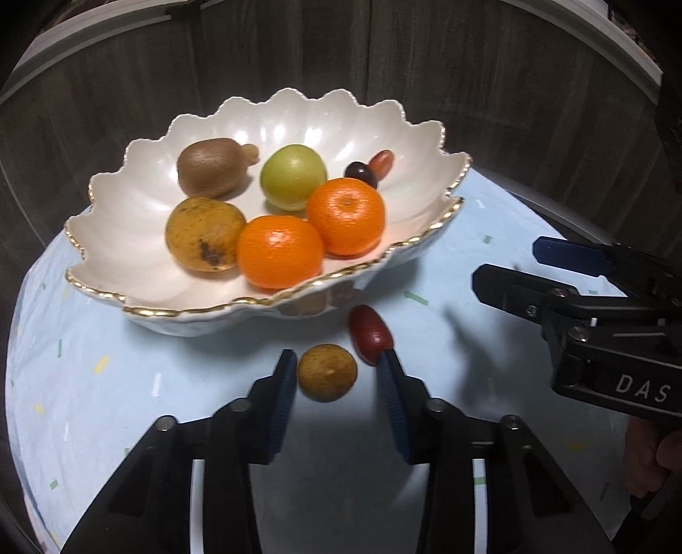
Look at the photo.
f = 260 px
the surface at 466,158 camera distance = 12.8 centimetres.
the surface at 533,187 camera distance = 33.7 centimetres.
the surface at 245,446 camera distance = 6.4 centimetres.
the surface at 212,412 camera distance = 11.0 centimetres.
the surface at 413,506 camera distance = 8.4 centimetres.
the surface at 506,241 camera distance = 18.1 centimetres.
